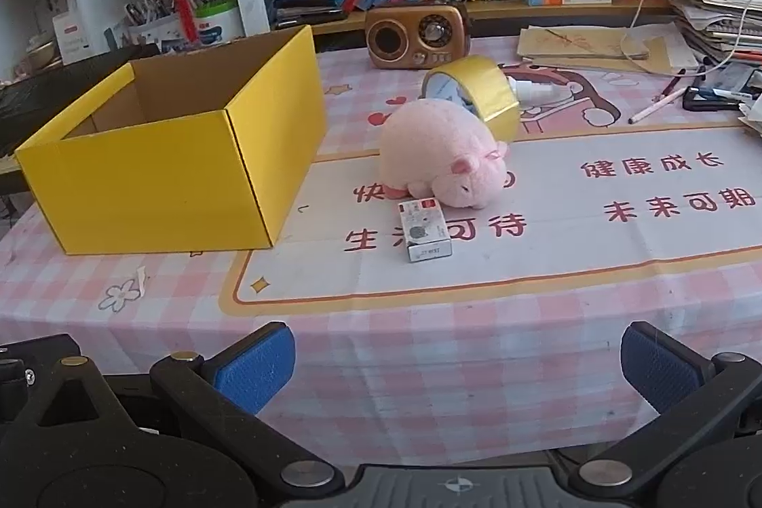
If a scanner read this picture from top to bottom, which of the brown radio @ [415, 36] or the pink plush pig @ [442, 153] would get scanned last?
the pink plush pig
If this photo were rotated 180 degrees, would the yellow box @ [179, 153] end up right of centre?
yes
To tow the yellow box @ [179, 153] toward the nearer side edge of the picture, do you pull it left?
yes
